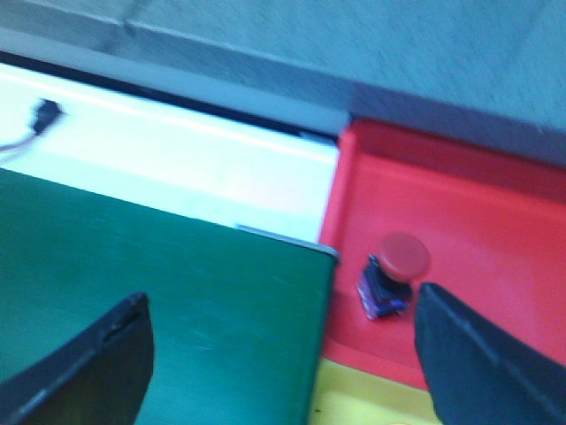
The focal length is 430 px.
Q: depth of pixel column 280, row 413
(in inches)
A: 10.1 inches.
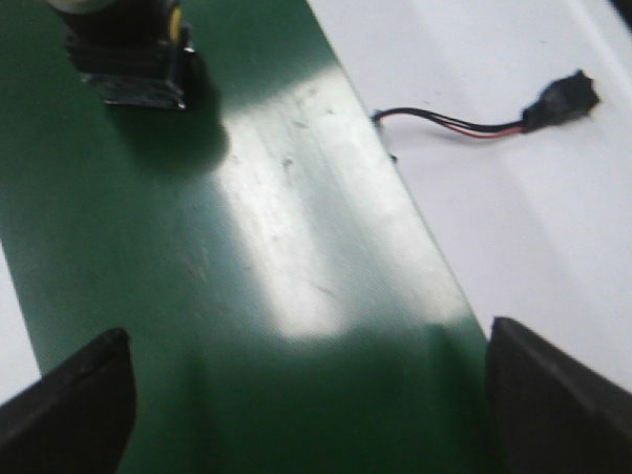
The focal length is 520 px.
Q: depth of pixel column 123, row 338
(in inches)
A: 4.2 inches.
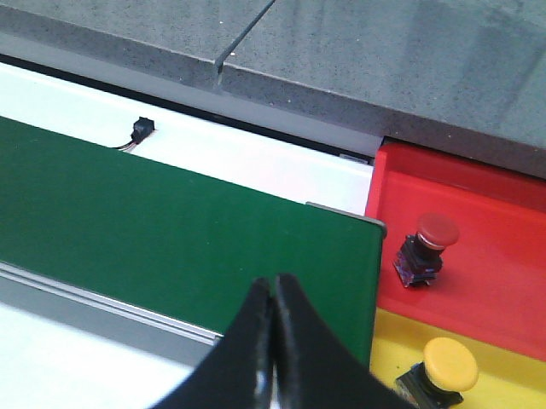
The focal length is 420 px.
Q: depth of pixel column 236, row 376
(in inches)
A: 2.7 inches.
